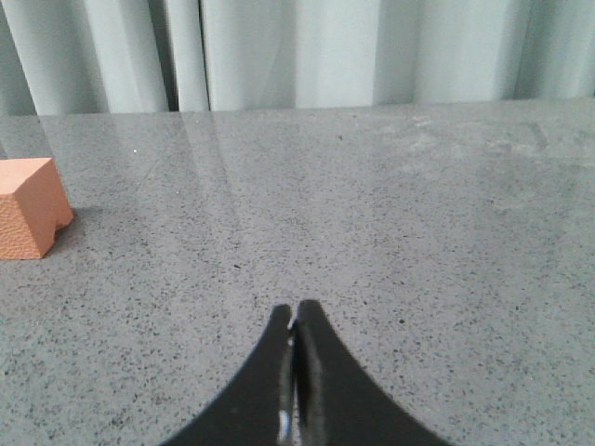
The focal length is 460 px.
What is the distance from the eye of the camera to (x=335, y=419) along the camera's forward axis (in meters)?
0.07

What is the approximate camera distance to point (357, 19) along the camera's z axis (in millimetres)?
582

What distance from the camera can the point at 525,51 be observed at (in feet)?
2.03

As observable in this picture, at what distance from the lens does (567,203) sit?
392 millimetres

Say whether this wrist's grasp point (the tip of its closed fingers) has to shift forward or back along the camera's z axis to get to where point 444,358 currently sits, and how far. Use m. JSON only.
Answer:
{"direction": "forward", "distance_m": 0.142}

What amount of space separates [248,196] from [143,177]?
12.6 cm

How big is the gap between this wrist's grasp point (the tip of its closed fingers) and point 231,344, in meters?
0.17

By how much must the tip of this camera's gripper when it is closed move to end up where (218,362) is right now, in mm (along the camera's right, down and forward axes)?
(-46, 54, 147)

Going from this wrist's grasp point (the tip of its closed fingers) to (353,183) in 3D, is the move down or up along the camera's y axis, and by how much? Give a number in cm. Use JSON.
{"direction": "up", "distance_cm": 6.0}

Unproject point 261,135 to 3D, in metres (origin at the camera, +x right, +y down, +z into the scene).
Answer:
(-0.040, -0.095, 0.563)

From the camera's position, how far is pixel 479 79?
61.8 cm

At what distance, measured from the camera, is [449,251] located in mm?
344

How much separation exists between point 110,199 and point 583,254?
15.83 inches

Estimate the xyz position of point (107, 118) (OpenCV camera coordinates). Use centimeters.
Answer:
(-25.9, -13.0, 63.8)

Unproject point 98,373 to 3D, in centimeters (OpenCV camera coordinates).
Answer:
(-11.1, 9.1, 26.2)

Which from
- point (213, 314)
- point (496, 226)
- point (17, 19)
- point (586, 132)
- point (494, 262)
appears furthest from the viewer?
point (17, 19)

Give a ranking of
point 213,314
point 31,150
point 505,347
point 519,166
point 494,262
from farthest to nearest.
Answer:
1. point 31,150
2. point 519,166
3. point 494,262
4. point 213,314
5. point 505,347

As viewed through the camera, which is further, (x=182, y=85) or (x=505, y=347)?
(x=182, y=85)

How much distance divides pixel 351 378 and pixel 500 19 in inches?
24.09

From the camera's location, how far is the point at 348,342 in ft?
0.89

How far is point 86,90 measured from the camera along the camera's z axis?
0.69 m

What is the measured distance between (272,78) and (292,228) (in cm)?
33.2

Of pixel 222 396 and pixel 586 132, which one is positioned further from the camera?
pixel 586 132

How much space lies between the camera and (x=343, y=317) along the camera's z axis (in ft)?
0.95

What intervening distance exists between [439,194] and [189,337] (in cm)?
25.6

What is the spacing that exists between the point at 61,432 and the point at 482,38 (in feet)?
1.98

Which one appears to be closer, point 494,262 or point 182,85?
point 494,262
